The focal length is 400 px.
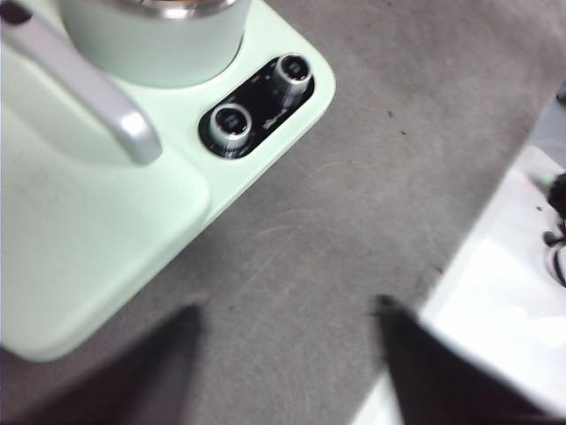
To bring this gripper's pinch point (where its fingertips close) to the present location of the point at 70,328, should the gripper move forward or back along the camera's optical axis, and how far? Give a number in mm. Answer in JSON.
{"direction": "forward", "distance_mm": 123}

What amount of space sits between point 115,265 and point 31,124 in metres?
0.113

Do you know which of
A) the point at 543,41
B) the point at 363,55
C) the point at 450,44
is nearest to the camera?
the point at 363,55

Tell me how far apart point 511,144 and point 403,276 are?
23.6 cm

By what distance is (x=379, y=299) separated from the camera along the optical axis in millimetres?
391

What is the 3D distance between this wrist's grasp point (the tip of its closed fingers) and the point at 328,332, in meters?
0.260

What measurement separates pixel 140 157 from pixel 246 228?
133 millimetres

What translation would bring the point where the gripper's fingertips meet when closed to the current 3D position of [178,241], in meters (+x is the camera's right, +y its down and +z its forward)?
(-0.078, -0.010, 0.156)

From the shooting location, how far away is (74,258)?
0.255 meters

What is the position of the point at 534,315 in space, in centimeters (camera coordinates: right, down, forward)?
(25.8, 10.9, 42.6)

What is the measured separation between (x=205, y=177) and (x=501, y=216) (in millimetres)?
339

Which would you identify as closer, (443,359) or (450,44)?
(443,359)

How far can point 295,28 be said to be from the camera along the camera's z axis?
46.8cm

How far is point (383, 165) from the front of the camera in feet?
1.445

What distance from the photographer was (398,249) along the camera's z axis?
41.3cm

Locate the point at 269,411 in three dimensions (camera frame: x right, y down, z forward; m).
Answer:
(-0.017, 0.165, 0.335)

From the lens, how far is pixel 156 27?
26.2cm

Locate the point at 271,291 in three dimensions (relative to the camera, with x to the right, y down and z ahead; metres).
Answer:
(-0.016, 0.072, 0.367)

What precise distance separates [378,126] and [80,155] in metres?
0.310

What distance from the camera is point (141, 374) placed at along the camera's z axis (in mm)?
80

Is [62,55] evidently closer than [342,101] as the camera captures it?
Yes

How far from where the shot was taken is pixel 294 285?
37.4 centimetres

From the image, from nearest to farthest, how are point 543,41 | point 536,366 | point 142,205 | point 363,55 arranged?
point 142,205 < point 536,366 < point 363,55 < point 543,41

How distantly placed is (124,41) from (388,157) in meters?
0.286

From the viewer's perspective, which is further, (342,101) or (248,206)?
(342,101)

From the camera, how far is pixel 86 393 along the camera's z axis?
74 millimetres

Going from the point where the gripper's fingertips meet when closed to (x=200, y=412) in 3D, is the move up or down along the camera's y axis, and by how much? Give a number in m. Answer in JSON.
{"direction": "down", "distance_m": 0.130}
